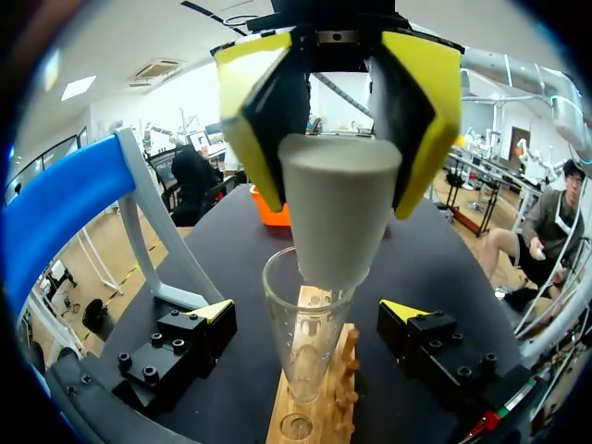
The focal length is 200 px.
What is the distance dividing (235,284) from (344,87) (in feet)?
17.185

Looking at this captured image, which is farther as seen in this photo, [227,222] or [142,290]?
[227,222]

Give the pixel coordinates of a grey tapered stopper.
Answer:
(337, 203)

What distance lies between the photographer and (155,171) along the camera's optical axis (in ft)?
3.188

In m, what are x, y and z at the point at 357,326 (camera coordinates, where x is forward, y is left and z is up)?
(0.241, -0.072, -0.130)

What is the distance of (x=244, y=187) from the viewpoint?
68.1cm

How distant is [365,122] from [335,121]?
0.808 metres

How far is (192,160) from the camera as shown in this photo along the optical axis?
92.0 centimetres

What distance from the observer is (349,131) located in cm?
314.4

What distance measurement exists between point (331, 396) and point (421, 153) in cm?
22.1

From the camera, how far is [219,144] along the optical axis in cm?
199.5

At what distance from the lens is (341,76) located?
371.9 centimetres

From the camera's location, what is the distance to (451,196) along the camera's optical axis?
250.3 cm

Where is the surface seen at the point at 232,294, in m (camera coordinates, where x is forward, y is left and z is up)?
(0.292, 0.118, -0.103)

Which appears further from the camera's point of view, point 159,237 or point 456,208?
point 456,208

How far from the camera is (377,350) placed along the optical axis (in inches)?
8.12

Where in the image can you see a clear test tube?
[303, 333]

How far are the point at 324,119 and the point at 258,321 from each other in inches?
200.37

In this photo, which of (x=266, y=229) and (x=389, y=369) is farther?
(x=266, y=229)
